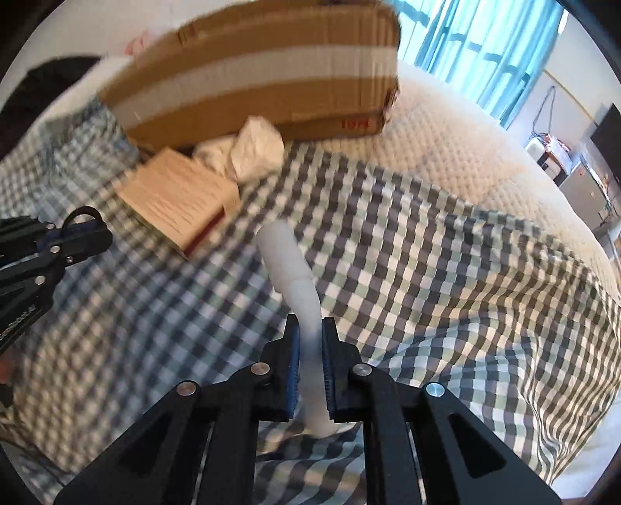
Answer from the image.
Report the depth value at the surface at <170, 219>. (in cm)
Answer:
17.0 cm
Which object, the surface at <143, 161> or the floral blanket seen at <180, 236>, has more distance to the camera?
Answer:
no floral blanket in this image
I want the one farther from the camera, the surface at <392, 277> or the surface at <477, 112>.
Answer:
the surface at <477, 112>
